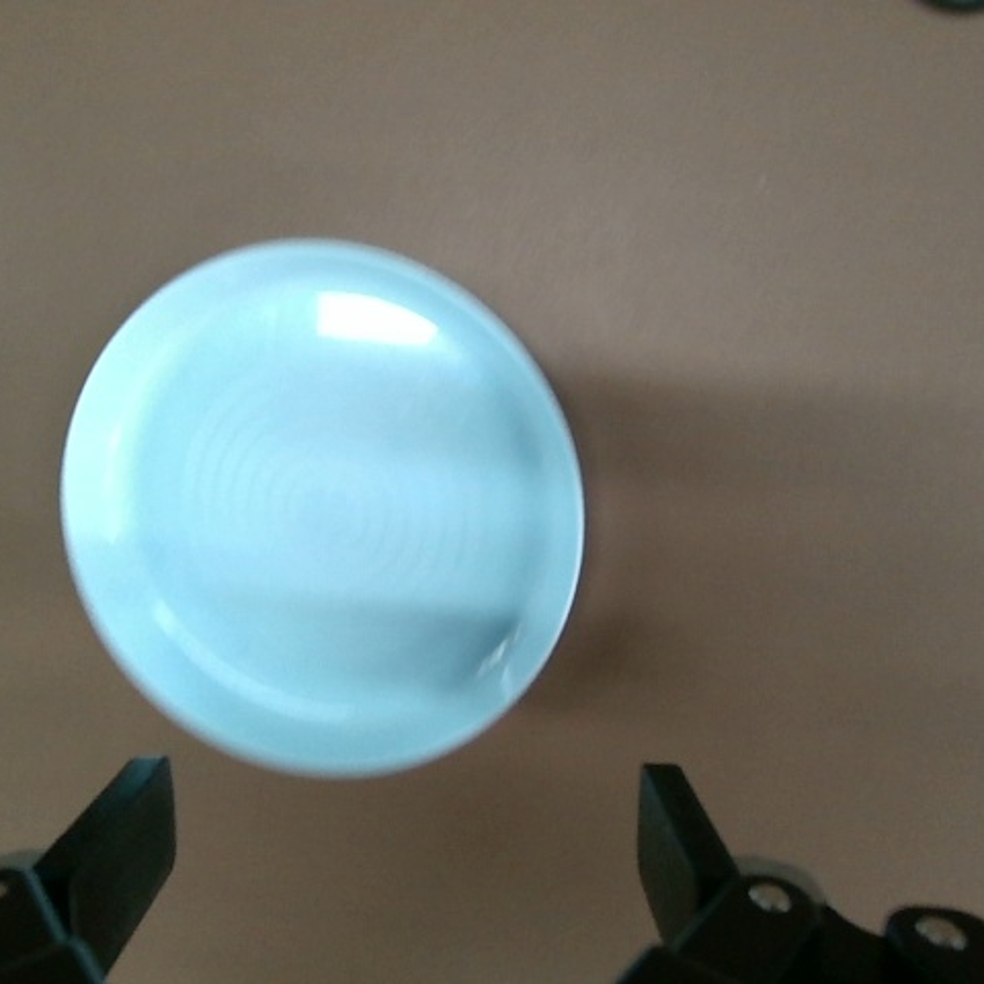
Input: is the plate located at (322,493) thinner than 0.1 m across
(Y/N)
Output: N
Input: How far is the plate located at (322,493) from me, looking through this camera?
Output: Approximately 0.282 m
